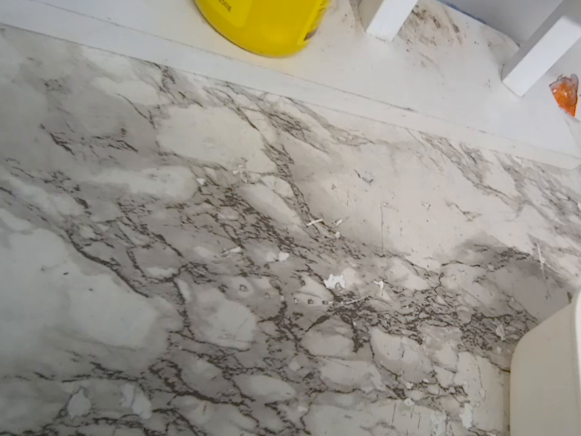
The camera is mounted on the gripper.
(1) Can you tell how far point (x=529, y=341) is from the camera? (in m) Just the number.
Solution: 0.241
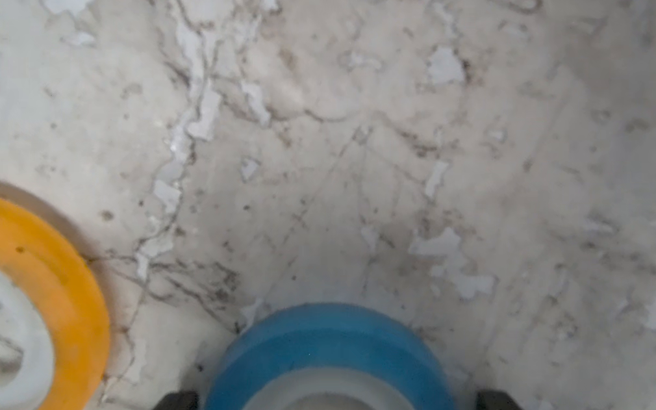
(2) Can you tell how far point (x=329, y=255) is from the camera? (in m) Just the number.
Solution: 0.087
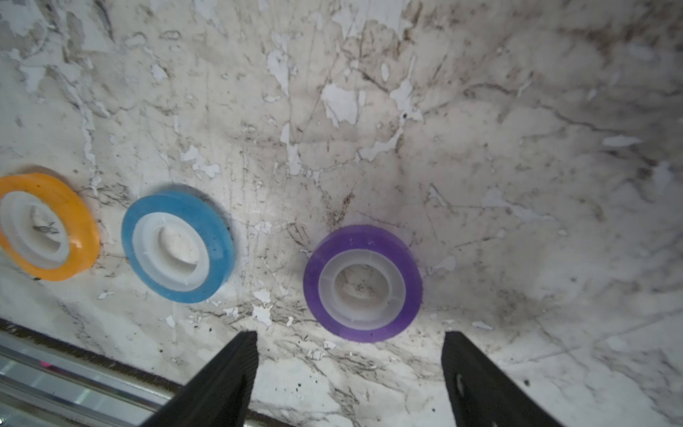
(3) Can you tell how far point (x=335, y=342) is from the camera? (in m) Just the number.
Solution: 0.129
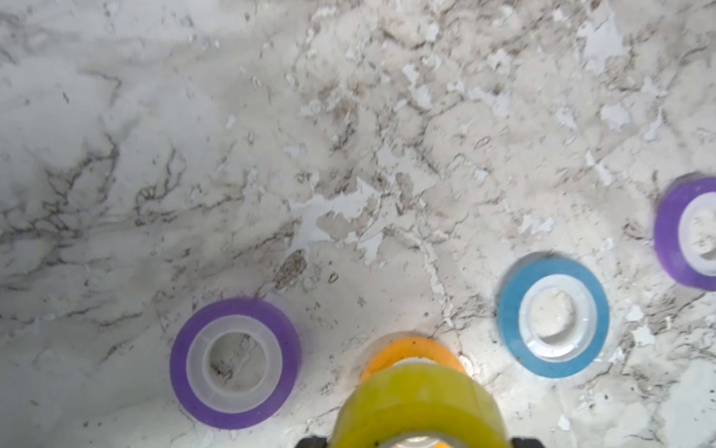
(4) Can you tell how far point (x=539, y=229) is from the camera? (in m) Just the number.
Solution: 0.176
